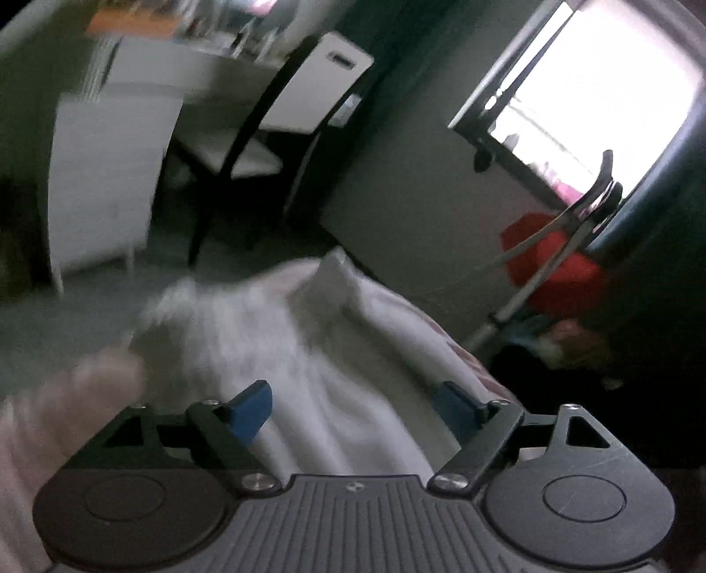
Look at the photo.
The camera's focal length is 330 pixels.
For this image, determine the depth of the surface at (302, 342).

~277mm.

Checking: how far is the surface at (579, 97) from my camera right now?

~1033mm.

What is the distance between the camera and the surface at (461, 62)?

~1115mm.

